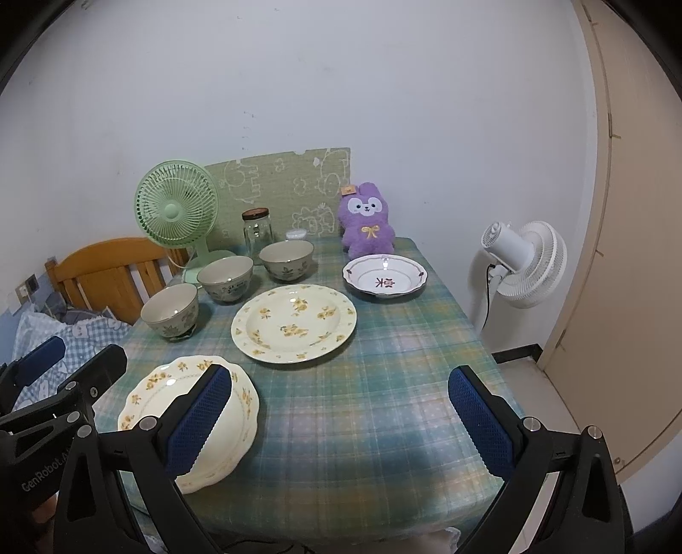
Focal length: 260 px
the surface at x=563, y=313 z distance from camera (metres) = 0.943
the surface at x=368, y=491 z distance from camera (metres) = 0.214
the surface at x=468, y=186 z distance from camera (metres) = 0.717
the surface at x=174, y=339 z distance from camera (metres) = 0.428
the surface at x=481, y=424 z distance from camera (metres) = 0.075
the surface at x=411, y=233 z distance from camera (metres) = 0.801
